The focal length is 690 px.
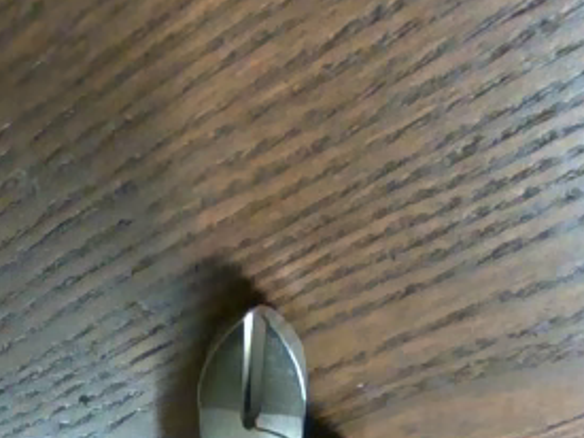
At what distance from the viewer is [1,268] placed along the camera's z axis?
3.18 inches

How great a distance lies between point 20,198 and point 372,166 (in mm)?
39

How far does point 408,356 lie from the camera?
3.38 inches

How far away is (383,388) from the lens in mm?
88

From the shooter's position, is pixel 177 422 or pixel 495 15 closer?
pixel 495 15

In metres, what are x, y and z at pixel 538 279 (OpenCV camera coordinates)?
(0.028, 0.007, 0.080)

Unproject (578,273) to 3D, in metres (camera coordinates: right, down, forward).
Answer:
(0.032, 0.006, 0.079)

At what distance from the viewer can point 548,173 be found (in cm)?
7.3

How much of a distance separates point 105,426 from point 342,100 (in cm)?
5.7

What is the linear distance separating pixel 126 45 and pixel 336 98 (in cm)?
2.1

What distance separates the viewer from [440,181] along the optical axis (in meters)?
0.07

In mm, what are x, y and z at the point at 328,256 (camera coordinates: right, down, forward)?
(4, 4, 79)

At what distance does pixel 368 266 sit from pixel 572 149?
0.080ft

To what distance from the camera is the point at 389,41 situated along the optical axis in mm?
67

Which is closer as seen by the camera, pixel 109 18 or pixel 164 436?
pixel 109 18

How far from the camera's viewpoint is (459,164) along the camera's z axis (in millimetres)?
72

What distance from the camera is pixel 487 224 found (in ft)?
0.25

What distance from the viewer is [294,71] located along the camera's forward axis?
6.8 centimetres

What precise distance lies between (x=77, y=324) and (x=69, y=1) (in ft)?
0.13

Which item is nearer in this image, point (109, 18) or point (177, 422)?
point (109, 18)
